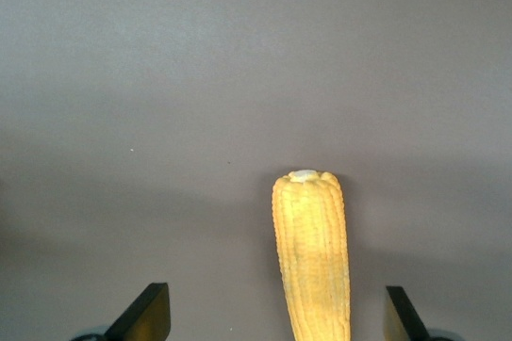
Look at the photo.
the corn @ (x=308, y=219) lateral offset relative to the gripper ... 15 millimetres right
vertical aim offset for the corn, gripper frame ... 11 millimetres up
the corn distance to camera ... 247 millimetres
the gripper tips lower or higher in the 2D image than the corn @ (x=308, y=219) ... lower
